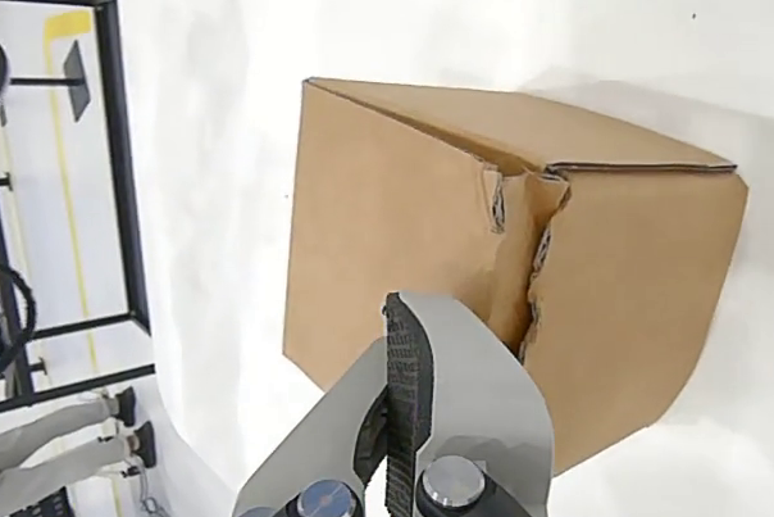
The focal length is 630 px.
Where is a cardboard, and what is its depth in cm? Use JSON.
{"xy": [586, 235], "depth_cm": 12.6}
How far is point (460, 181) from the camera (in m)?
0.122
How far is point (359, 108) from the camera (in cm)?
13.8
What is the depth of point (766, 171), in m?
0.159
